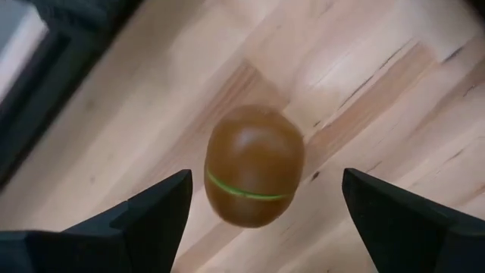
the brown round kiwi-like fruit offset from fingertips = Left: 0.7 cm; up: 0.7 cm; forward: 0.6 cm
